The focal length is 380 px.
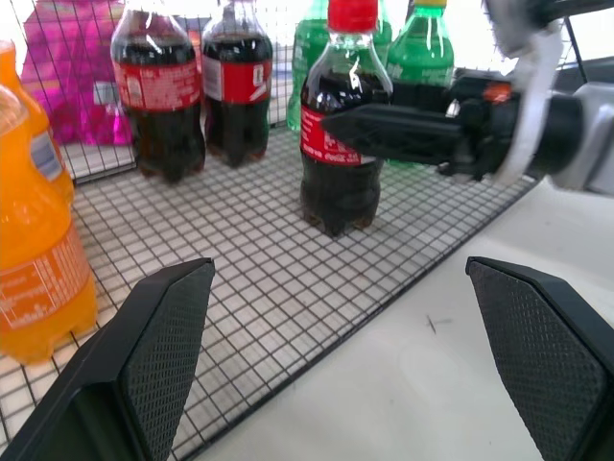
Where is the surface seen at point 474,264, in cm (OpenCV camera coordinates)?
(4.4, 0.8, 10.0)

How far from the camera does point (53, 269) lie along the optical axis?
6.73 inches

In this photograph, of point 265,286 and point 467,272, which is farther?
point 265,286

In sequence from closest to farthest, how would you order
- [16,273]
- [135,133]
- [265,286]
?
[16,273] < [265,286] < [135,133]

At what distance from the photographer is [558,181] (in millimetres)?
216

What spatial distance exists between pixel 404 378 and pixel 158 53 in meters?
0.265

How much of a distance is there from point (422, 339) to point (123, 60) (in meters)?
0.272

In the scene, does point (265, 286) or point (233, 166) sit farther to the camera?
point (233, 166)

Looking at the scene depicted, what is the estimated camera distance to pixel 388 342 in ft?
0.715

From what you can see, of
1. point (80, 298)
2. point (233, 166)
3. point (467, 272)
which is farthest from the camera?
point (233, 166)

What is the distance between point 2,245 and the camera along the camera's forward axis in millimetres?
154

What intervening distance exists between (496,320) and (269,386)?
0.437 feet

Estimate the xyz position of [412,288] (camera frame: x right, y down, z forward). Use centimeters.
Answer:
(7.0, 3.7, 25.3)

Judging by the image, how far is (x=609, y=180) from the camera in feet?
0.656

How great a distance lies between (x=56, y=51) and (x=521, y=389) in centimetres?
42.5

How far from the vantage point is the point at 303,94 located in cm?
23.9

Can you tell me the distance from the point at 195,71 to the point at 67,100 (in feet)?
0.494

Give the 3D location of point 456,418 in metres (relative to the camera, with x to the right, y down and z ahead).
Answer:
(0.074, 0.091, 0.185)

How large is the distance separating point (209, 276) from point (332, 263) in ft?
0.574

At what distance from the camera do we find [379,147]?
0.204m

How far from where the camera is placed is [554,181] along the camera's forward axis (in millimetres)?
219

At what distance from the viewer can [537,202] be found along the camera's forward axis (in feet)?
1.145

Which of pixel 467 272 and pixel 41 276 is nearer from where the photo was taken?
pixel 467 272
